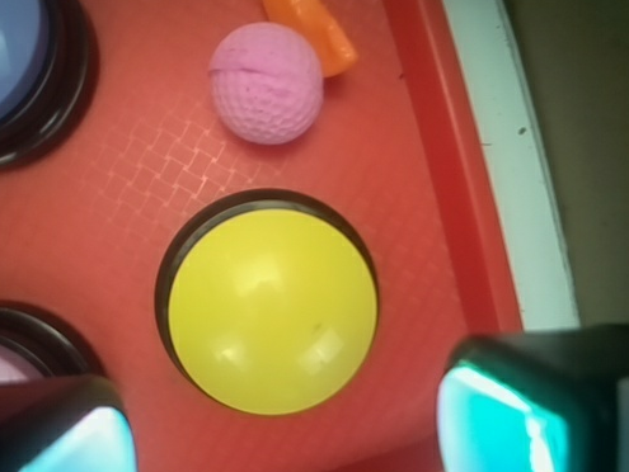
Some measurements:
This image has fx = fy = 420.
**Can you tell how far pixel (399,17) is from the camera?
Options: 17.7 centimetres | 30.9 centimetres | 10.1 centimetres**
17.7 centimetres

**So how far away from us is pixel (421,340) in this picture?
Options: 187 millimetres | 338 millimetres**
187 millimetres

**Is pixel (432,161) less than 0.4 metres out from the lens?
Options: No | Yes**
Yes

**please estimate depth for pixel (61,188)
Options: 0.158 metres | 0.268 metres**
0.158 metres

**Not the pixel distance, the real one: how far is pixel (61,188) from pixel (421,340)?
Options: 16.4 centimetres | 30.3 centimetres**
16.4 centimetres

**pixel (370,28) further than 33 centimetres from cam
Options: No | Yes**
No

